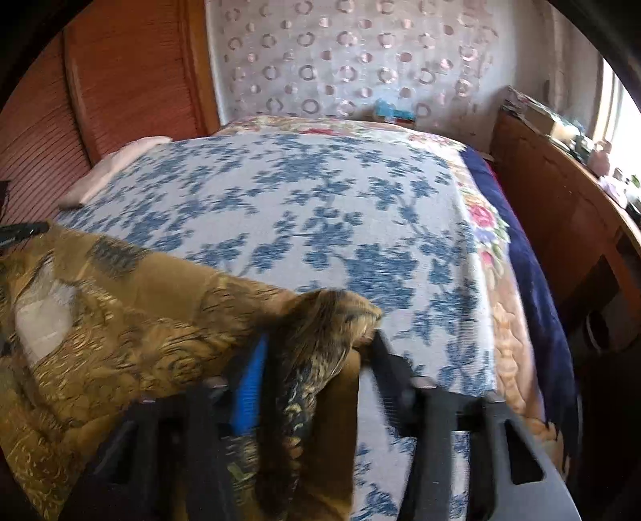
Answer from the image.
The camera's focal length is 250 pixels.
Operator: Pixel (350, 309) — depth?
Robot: Pixel (350, 309) sits about 105 millimetres away.
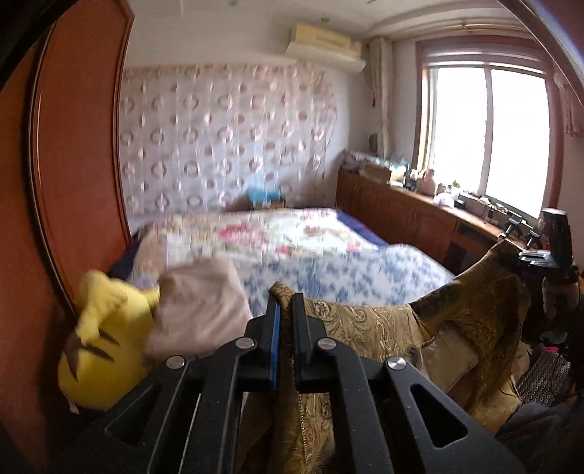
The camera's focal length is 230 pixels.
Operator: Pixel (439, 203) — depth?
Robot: Pixel (439, 203) sits about 1368 millimetres away.
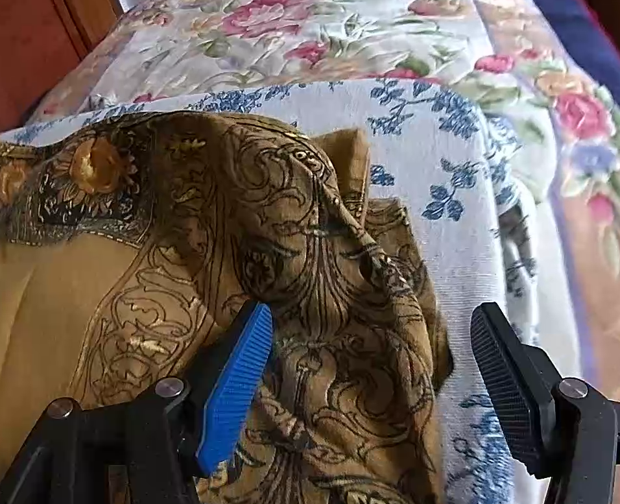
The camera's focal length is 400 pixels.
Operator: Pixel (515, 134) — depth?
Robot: Pixel (515, 134) sits about 514 millimetres away.
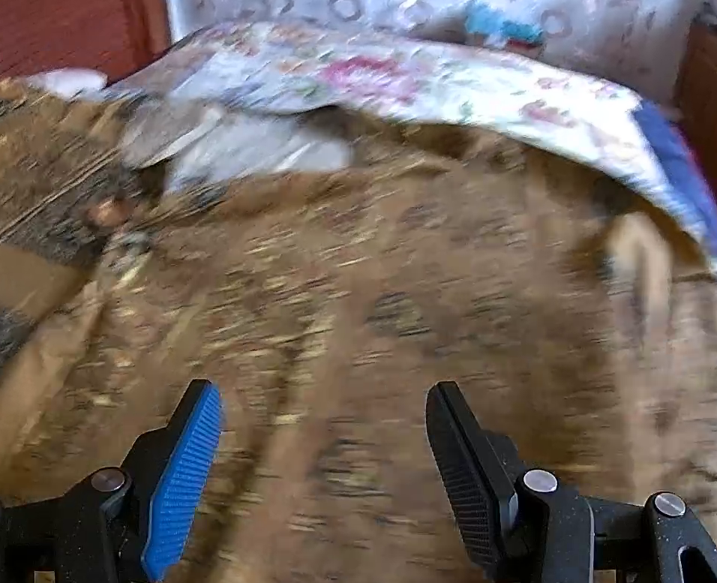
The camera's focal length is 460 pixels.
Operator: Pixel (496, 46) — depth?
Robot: Pixel (496, 46) sits about 1545 millimetres away.
